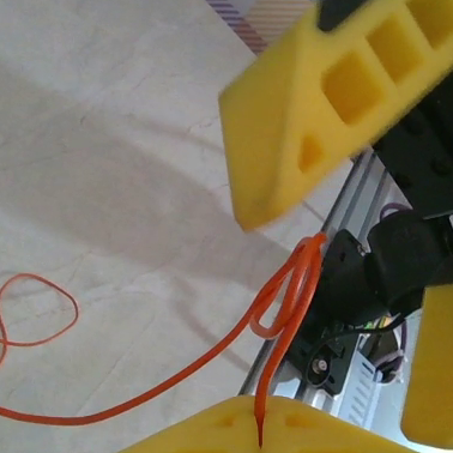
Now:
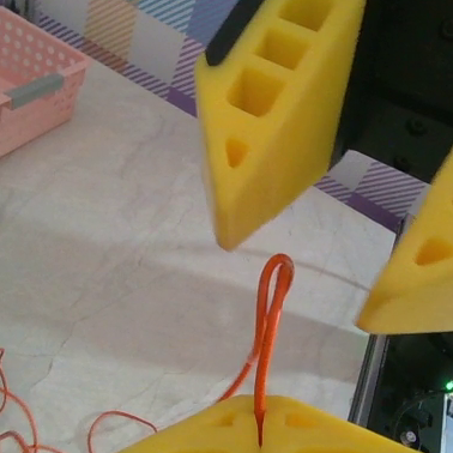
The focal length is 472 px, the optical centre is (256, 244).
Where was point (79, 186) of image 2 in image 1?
[23, 7]
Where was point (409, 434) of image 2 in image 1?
[321, 362]
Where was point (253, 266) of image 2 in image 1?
[207, 160]
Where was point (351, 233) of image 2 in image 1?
hidden
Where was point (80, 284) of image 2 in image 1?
[6, 127]
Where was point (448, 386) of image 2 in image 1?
[368, 325]
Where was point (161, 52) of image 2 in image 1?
out of view
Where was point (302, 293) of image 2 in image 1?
hidden
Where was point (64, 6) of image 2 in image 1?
out of view
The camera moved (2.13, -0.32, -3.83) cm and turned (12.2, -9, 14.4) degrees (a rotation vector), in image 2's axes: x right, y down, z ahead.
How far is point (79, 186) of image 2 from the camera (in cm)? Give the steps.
Same point in image 1: (23, 7)
Lens distortion: small
Without the rotation = (23, 7) rotated by (-12.2, 9, -14.4) degrees = (88, 179)
Shift in x = 88 − 79 = 9 px, too small to triangulate
Estimated depth ≈ 50.9 cm
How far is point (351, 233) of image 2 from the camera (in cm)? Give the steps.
Same point in image 1: hidden, so can't triangulate
Estimated depth ≈ 64.7 cm
